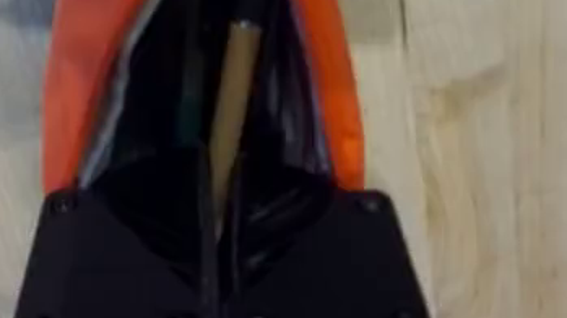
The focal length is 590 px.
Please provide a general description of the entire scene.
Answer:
The view looks down onto a pale wooden surface with visible grain. Black parts with screws occupy the lower portion of the image, and above them curved orange sides surround a dark, shiny area. A slender tan item with a dark upper end lies in the middle.
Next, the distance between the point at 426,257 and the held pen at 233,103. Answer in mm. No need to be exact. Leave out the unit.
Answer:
165
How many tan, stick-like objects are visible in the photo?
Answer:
There is one tan, stick-like object visible.
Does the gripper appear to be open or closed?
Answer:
It appears to be mostly closed.
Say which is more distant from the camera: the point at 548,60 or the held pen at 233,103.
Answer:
point at 548,60
